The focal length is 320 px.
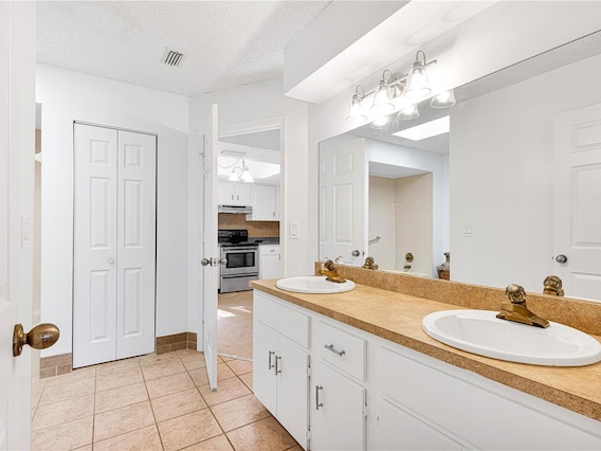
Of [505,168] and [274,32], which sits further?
[274,32]

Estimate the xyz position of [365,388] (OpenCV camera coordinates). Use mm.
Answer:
(241, 598, 1167)

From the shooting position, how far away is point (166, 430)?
1819 millimetres

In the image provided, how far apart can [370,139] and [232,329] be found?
2.67 m

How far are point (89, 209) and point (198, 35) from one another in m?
1.64

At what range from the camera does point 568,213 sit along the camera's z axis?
3.61ft

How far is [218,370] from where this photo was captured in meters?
2.61

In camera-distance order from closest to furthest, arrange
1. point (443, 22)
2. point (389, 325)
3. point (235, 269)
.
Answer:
1. point (389, 325)
2. point (443, 22)
3. point (235, 269)

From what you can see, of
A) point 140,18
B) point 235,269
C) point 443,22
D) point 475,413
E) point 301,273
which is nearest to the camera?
point 475,413

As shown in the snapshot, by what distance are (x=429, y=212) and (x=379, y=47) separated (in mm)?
907

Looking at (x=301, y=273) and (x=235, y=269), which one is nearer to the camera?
(x=301, y=273)

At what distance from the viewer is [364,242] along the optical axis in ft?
6.59

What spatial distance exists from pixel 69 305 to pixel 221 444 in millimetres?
1740

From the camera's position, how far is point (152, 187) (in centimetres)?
292

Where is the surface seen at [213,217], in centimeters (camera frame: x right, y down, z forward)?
(-61, -6, 226)

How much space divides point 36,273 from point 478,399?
3.46m

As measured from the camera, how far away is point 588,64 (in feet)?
3.45

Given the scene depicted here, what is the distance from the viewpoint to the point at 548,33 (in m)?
1.15

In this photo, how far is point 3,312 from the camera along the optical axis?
1.65 ft

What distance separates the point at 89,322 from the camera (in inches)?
104

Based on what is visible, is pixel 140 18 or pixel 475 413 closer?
pixel 475 413

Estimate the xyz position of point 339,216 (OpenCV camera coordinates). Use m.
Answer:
(0.27, -0.06, 2.20)

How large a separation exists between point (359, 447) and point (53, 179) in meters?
2.78
